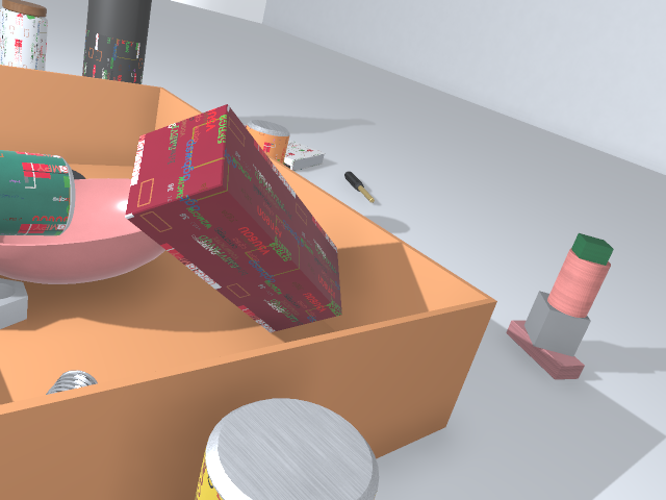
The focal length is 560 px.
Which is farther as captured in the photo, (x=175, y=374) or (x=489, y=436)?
(x=489, y=436)

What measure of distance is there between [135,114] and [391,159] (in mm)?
689

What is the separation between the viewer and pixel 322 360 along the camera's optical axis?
309 millimetres

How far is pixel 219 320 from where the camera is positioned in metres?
0.513

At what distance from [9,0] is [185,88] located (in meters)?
0.536

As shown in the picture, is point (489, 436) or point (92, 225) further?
point (92, 225)

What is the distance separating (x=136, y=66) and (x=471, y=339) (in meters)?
0.740

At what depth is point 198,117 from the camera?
15.21 inches

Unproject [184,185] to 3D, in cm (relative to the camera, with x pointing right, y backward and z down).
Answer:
(-9.2, -35.5, -4.0)

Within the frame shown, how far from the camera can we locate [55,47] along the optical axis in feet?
5.024

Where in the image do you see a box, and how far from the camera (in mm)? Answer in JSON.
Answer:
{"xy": [234, 220], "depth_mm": 372}

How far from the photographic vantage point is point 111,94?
0.765 metres

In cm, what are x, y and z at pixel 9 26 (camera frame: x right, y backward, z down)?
(-54.6, -98.1, -37.8)

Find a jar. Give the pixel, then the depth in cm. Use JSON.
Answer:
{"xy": [23, 34], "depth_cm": 98.9}

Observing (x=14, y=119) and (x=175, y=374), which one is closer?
(x=175, y=374)

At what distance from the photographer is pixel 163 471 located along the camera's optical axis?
27.1 centimetres

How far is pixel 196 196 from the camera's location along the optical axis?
0.350 m

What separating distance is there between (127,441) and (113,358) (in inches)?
7.76

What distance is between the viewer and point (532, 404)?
51.7 cm

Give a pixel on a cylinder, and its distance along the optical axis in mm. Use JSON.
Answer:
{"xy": [577, 285], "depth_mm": 557}
